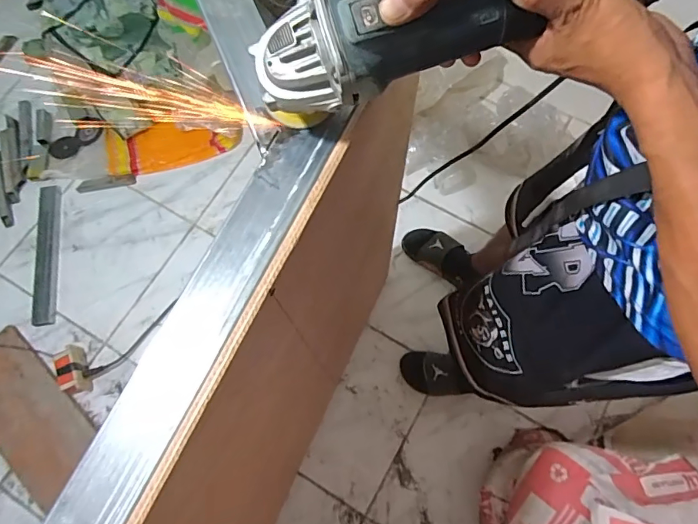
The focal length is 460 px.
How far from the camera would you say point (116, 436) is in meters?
0.31

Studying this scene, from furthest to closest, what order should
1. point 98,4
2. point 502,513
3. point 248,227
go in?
point 98,4, point 502,513, point 248,227

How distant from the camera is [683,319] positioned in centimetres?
25.5

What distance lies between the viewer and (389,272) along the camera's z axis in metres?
1.22

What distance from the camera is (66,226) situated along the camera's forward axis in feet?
4.07

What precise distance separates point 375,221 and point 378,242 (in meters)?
0.06

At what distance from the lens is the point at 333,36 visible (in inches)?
11.39

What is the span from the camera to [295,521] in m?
1.06

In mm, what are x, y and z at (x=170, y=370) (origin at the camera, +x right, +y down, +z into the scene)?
(-127, 77, 328)

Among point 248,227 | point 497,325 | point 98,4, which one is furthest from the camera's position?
point 98,4

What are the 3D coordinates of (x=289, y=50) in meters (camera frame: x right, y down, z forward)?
(-0.039, -0.140, 0.307)

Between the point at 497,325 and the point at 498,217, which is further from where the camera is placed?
the point at 498,217

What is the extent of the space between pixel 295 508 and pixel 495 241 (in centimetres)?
75.2

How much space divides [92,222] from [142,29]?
0.56 meters

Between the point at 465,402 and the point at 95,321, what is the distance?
94.8 centimetres

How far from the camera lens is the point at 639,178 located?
334 mm

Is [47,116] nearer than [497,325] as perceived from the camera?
No

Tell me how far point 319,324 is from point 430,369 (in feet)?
1.00

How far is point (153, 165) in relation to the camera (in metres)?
1.27

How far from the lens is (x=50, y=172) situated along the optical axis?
1.25m

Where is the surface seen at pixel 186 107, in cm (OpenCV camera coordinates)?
(-46.2, -43.9, 131.2)

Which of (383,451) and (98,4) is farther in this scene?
(98,4)

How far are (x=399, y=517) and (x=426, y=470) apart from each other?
117 millimetres
